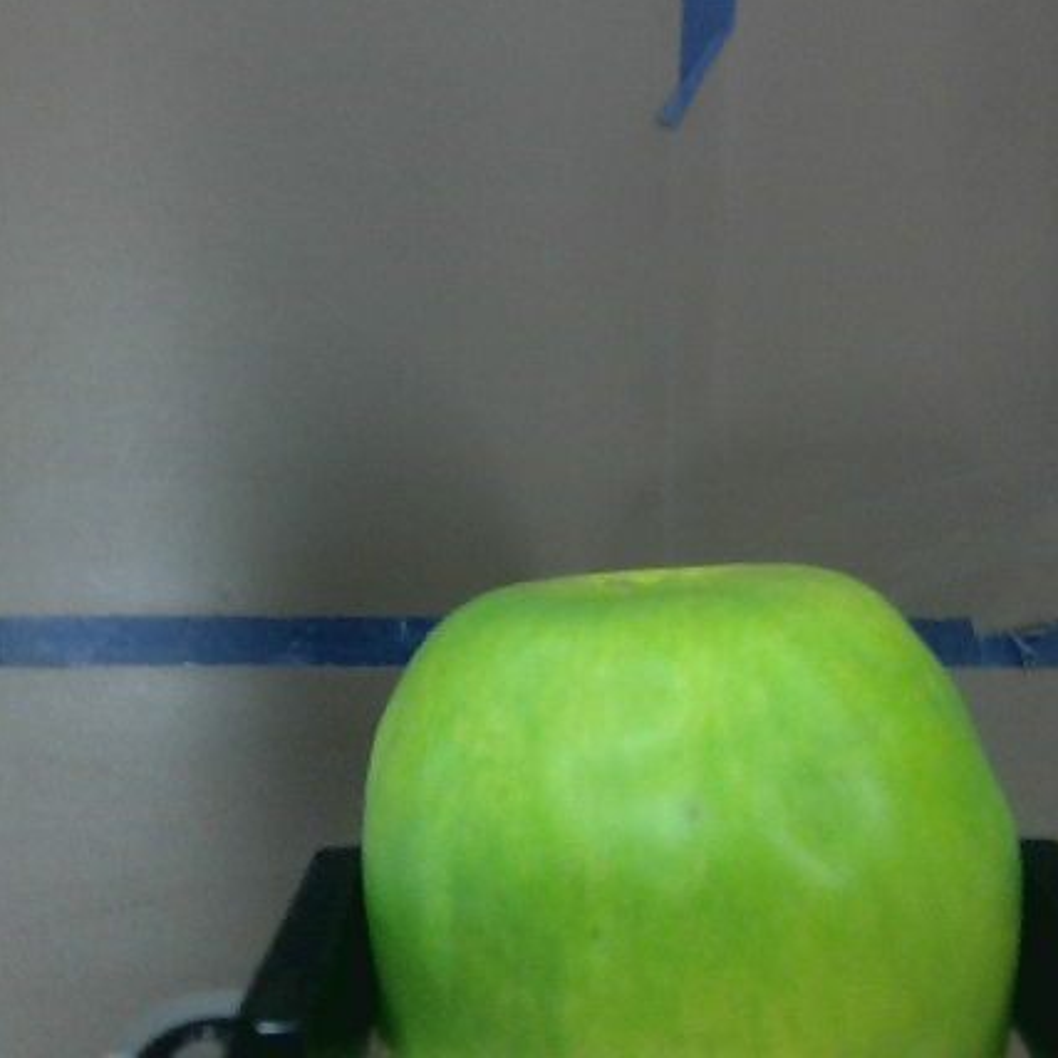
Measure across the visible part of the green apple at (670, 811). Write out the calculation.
Real size ≈ 7.9 cm
Opposite edges: (365, 811), (1009, 811)
Apparent size = 1009 - 365 = 644 px
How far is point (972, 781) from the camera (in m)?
0.14
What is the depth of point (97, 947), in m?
0.23
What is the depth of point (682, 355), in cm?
21.7
